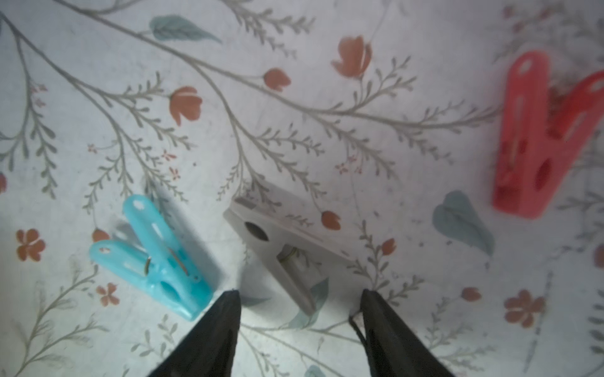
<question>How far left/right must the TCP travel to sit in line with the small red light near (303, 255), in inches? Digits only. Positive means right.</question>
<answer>Not found</answer>
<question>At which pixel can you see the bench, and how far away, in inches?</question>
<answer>Bench not found</answer>
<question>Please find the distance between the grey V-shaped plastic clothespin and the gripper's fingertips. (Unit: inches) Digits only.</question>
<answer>1.3</answer>
